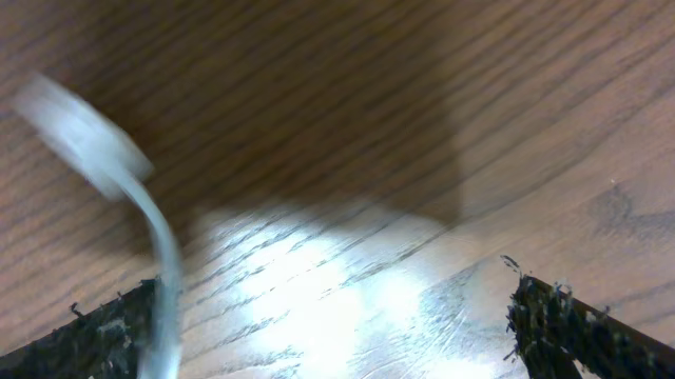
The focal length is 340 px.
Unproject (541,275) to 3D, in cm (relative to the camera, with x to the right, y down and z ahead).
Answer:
(7.9, 3.4, 12.9)

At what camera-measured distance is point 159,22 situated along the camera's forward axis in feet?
0.315

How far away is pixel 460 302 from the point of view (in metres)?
0.129

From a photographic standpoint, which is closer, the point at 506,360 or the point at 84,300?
the point at 84,300

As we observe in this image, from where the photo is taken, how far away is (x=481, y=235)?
0.402 ft

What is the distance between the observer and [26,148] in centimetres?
10.1

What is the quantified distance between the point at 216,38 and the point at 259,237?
0.063 metres

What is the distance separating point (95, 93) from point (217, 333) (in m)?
0.088

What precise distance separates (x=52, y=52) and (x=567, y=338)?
0.148 m

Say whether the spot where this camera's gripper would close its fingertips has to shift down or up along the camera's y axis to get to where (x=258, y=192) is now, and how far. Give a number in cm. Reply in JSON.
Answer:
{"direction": "up", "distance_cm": 3.3}

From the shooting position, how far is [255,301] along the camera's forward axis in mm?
121

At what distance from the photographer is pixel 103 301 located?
116 mm

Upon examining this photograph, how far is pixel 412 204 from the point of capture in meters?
0.117

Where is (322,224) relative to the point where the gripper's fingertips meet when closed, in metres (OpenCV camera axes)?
(-0.004, -0.022, 0.021)

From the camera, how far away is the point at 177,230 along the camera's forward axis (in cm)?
11.2

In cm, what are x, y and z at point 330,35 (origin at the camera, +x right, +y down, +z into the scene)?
(-0.1, -4.5, 10.1)

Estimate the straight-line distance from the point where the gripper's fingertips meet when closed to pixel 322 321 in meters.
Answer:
0.034

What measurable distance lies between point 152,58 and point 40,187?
0.177 feet

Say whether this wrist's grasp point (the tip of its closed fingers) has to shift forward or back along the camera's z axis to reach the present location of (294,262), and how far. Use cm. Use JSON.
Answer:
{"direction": "forward", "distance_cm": 2.4}

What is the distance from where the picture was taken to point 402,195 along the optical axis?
116mm

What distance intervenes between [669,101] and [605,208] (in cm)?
4.1

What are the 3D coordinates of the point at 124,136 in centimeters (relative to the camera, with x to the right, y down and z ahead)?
(-6.3, -1.6, 10.3)

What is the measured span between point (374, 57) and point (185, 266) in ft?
0.303

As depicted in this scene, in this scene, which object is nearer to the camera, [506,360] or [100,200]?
[100,200]
